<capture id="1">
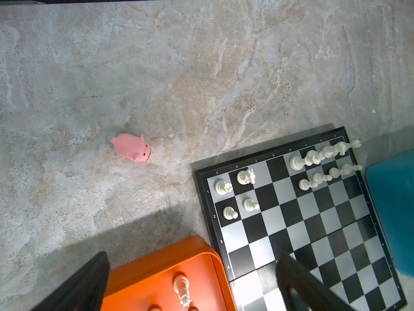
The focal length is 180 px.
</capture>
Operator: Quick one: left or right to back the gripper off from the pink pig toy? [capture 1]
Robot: right
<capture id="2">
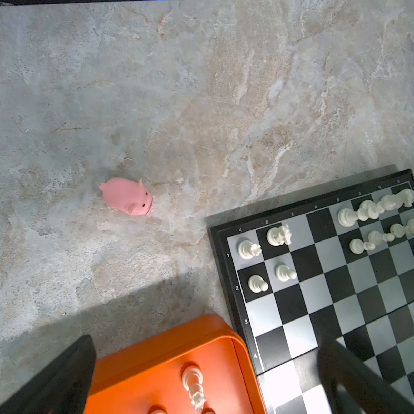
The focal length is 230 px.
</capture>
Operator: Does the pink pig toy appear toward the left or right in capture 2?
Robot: left
